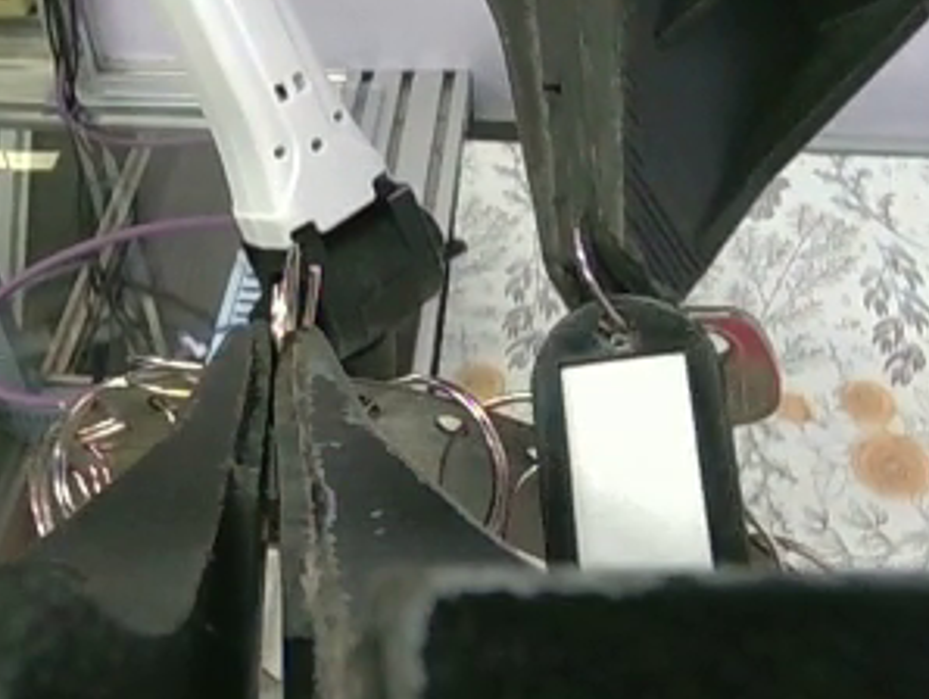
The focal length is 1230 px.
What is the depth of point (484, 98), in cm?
89.5
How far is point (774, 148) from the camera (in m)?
0.166
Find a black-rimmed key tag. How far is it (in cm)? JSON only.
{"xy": [637, 454], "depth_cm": 13.5}
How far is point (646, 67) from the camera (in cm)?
15.6
